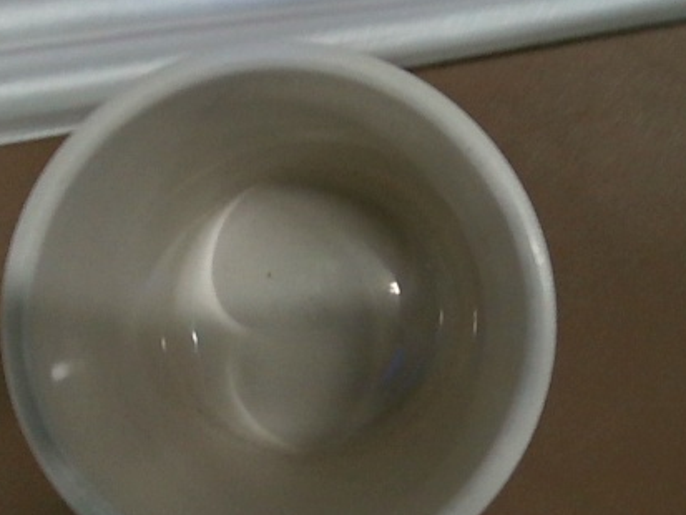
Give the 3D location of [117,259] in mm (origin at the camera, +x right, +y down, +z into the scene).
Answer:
(-52, 1, 148)

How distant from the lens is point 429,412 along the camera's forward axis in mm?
177

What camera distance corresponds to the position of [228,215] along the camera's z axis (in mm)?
180

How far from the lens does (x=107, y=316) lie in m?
0.147

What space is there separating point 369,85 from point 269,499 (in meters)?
0.096

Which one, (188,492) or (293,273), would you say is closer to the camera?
(188,492)

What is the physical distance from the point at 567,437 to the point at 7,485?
18.1cm

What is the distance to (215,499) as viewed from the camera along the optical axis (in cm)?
14.0

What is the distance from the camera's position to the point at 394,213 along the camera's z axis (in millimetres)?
177

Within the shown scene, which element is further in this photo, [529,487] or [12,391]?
[529,487]

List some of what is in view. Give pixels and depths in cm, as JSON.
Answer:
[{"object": "white mug", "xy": [278, 321], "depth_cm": 18.2}]

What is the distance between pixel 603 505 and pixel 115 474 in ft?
0.483

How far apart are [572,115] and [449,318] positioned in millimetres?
71

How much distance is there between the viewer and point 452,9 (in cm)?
18.3

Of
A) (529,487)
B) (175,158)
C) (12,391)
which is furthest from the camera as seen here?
(529,487)

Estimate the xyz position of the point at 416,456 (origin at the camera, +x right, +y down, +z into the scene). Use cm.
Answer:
(1.9, 5.2, 16.5)

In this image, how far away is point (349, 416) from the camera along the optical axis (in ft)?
0.593

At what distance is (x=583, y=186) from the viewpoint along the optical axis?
0.628ft
